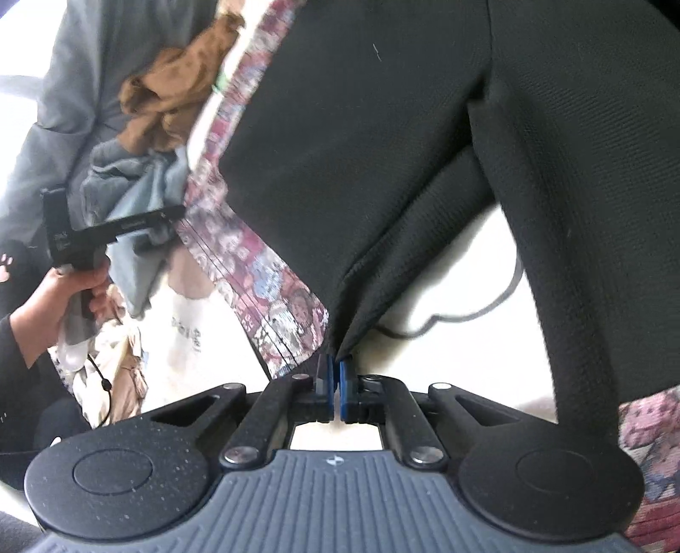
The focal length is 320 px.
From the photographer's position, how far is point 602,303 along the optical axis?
0.083 m

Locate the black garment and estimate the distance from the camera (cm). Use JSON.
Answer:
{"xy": [383, 170], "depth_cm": 14.9}

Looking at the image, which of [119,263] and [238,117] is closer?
[238,117]

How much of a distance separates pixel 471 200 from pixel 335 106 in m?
0.130

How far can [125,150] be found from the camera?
428 mm

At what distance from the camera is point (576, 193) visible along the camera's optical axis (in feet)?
0.303

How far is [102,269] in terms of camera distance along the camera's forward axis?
0.278 meters

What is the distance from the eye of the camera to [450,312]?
0.428 ft

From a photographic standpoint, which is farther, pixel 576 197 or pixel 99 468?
pixel 576 197

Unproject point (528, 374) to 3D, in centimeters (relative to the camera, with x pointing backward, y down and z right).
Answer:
(-10.1, 3.4, 7.4)

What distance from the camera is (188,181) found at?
0.375 metres

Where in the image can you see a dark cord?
(469, 317)

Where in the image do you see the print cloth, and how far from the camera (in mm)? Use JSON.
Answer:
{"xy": [271, 280], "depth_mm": 209}

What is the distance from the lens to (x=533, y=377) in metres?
0.100

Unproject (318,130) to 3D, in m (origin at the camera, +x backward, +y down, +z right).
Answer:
(-0.203, -0.111, -0.013)

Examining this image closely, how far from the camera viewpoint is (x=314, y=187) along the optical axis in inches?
7.49

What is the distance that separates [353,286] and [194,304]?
0.785ft

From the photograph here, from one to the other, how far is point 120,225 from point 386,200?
0.291 metres

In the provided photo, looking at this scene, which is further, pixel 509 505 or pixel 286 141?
pixel 286 141

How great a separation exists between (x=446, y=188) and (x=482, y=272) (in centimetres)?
3.9
